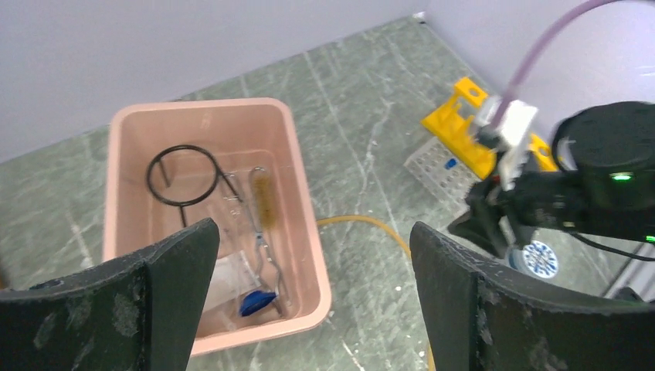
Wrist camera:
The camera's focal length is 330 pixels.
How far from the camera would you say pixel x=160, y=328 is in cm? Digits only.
9.8
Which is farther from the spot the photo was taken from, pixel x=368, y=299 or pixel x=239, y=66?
pixel x=239, y=66
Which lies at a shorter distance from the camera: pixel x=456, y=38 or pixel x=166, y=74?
pixel x=166, y=74
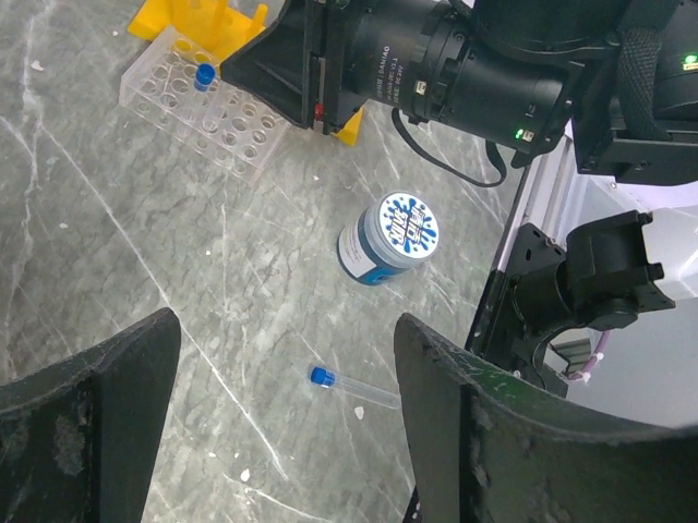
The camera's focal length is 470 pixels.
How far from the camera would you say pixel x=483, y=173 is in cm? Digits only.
57.2
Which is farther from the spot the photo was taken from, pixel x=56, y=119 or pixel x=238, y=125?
pixel x=238, y=125
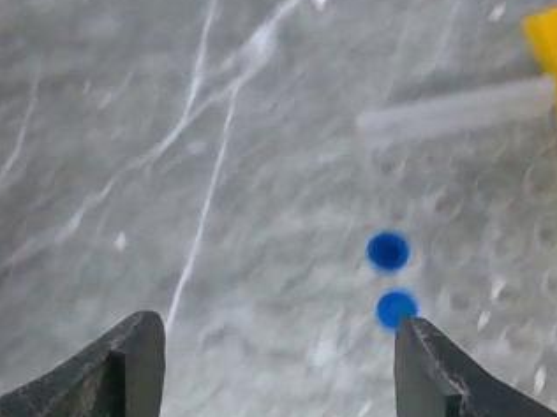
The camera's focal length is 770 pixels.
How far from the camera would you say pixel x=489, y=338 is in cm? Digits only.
30.4
